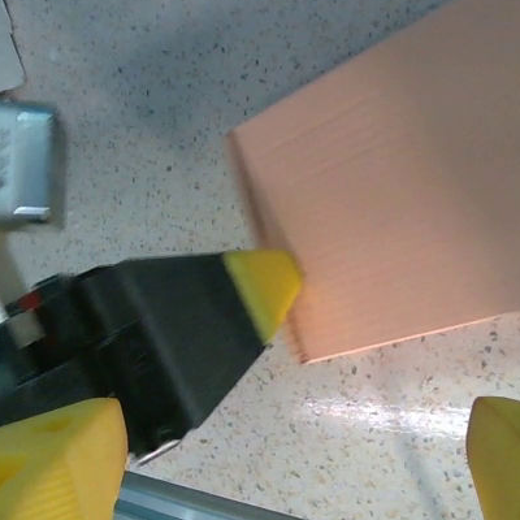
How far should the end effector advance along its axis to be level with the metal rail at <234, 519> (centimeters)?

about 11.2 centimeters

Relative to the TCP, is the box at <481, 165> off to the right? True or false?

true

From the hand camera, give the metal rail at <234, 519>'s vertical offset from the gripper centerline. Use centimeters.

down 19.2 centimeters

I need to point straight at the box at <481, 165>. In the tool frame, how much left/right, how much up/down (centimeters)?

right 6.0 centimeters; up 2.0 centimeters

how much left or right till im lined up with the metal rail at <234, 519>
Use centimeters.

left 3.1 centimeters

